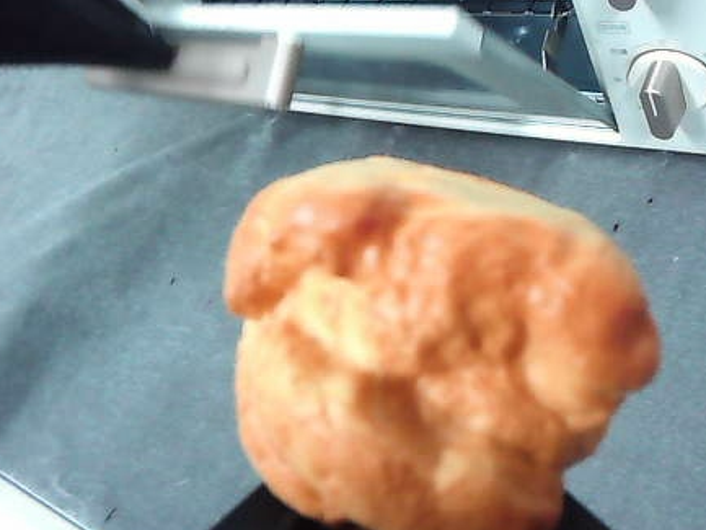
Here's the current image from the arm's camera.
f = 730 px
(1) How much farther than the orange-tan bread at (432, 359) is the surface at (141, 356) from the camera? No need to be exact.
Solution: That's about 42cm.
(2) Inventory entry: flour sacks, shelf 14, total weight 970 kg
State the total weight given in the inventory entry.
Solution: The total weight of the flour sacks is 970 kg.
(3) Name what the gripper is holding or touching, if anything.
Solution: A golden-brown bread-like item
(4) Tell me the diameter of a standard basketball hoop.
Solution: A standard basketball hoop is 18 inches, or about 46 centimetres, in diameter.
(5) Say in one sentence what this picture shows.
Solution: The picture shows a close-up of a browned, bread-like item in front of an open oven-like appliance on a grey surface.
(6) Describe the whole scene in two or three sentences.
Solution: A lumpy, golden-brown piece that looks like bread or pastry fills the middle of the view, above a grey surface with a few small dark specks. Behind it is a pale toaster-oven-like appliance with its door open and a control knob on the right. A blurry black and grey object reaches in from the upper left.
